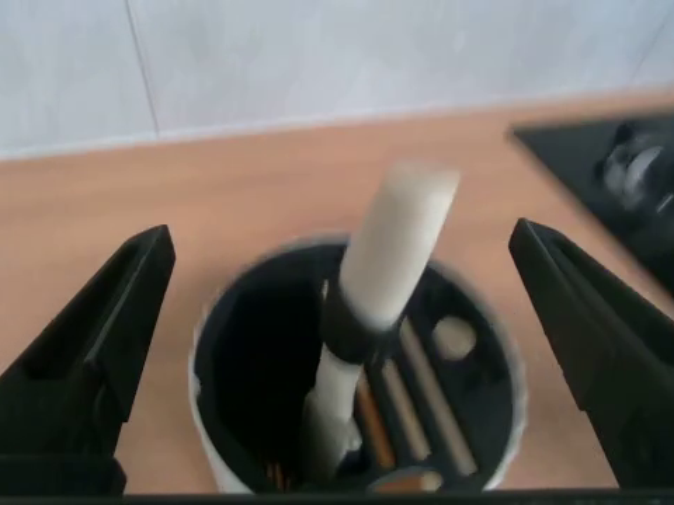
Q: Please compare the spot at pixel [412, 399] and the spot at pixel [670, 62] and say which is nearer to the camera.
A: The spot at pixel [412, 399]
Q: Work out which of the spot at pixel [369, 145] and the spot at pixel [563, 104] is closer to the camera.
A: The spot at pixel [369, 145]
Q: Give me the depth of the spot at pixel [413, 44].
A: 61.6 centimeters
